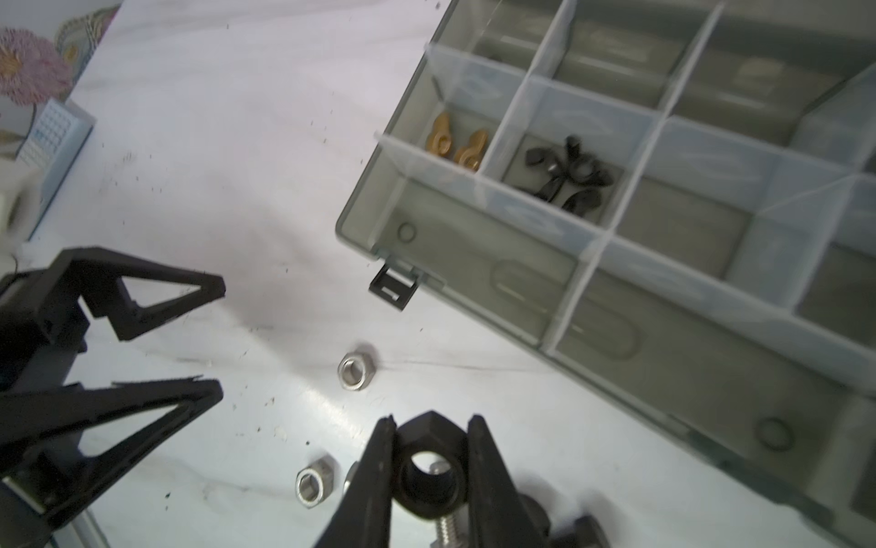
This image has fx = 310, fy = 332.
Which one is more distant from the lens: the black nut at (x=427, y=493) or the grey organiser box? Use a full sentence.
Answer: Of the black nut at (x=427, y=493) and the grey organiser box, the one sitting further away is the grey organiser box.
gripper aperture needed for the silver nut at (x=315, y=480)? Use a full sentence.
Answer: The true width of the silver nut at (x=315, y=480) is 1.1 inches.
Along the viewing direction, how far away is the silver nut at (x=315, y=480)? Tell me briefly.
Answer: The silver nut at (x=315, y=480) sits 8.8 inches from the camera.
